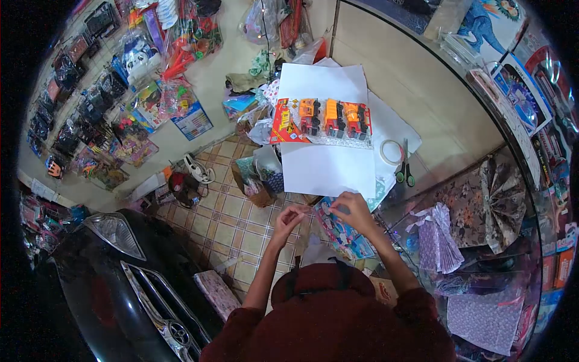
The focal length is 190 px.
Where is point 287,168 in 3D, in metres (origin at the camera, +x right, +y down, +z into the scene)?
(-0.050, -0.038, 0.639)

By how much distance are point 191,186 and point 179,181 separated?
0.140 meters

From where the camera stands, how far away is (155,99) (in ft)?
2.794

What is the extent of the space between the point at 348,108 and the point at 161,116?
118.9 cm

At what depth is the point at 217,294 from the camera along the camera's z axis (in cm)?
85.8

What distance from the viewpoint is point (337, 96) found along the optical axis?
0.609 m

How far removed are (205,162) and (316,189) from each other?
4.672 ft

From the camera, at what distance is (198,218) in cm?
145.1

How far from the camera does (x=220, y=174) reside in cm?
156.9

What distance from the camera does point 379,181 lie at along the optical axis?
50.9cm

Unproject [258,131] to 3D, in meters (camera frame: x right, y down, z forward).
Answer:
(-0.268, -0.297, 1.094)

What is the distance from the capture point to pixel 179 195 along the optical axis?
1.346 m

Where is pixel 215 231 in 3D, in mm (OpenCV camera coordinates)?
(-732, 444, 1410)

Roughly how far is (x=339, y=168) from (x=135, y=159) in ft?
5.357

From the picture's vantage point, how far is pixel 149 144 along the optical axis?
3.787ft

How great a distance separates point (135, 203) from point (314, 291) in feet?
6.320

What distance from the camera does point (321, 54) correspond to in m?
0.635

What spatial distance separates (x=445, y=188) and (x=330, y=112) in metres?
0.433
